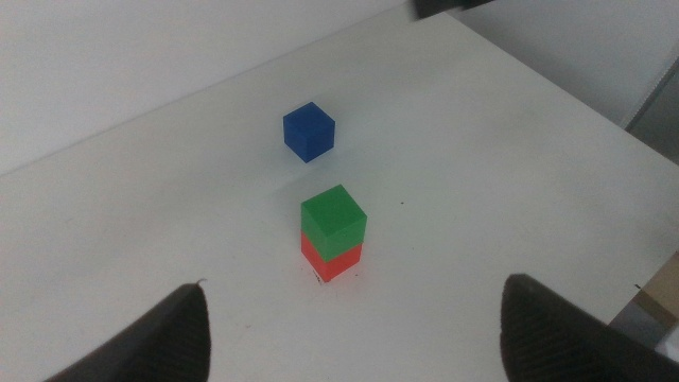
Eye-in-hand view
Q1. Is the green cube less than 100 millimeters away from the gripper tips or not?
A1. no

